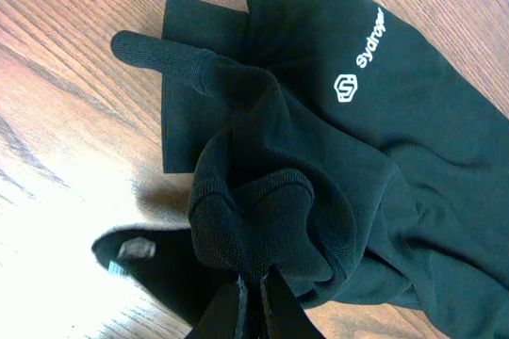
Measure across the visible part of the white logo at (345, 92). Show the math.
Actual size ≈ 2.3 cm
Endpoints: (345, 74), (345, 102)
Size in the image = 102 - 74 = 28 px
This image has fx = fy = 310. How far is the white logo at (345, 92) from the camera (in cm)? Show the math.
Depth = focal length * actual size / size in the image = 310 * 2.3 / 28 = 25.5 cm
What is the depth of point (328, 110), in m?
0.26
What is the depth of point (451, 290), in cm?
31.4
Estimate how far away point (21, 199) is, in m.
0.22
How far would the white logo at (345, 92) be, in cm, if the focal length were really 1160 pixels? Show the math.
Depth = focal length * actual size / size in the image = 1160 * 2.3 / 28 = 95.3 cm
